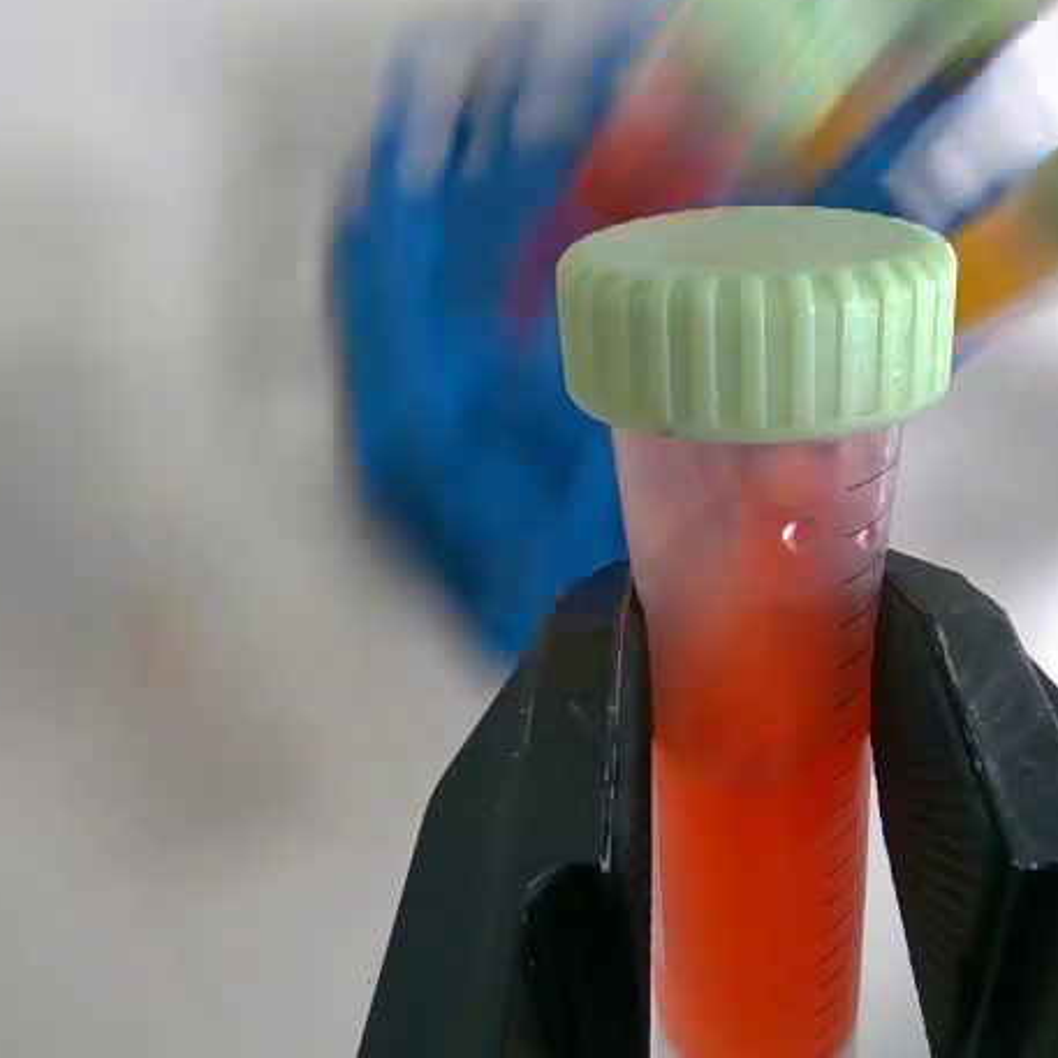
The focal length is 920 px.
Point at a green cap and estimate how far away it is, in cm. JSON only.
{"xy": [746, 327], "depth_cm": 6.8}
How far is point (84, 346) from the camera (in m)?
0.19
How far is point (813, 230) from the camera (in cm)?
8.2
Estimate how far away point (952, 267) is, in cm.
7.6
